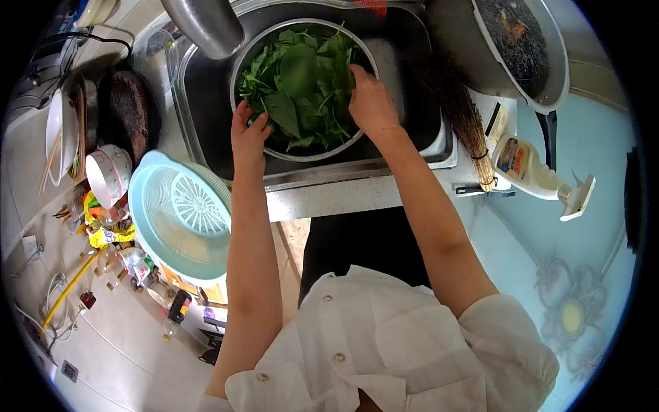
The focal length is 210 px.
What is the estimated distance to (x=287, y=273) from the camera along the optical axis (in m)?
1.325

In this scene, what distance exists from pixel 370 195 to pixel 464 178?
220 millimetres

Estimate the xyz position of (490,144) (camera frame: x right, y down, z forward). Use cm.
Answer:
(37.4, -12.5, 33.6)

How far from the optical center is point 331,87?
1.158 ft

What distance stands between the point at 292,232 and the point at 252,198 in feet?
3.733

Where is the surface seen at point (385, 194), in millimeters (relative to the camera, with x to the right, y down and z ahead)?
(135, -13, 422)

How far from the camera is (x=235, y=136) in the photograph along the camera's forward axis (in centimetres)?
30.7

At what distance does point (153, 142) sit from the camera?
38.9cm

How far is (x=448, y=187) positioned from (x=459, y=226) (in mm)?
183

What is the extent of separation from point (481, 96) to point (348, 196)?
0.366 m

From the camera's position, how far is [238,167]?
0.297m

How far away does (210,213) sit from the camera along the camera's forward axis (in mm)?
474

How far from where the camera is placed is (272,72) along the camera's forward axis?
0.362 meters

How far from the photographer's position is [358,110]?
0.936 ft

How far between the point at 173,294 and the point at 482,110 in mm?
1241

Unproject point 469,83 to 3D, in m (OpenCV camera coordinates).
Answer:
(0.248, -0.195, 0.242)

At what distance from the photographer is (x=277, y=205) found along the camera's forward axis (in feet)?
1.486

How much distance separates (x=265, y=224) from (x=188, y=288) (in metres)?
0.661
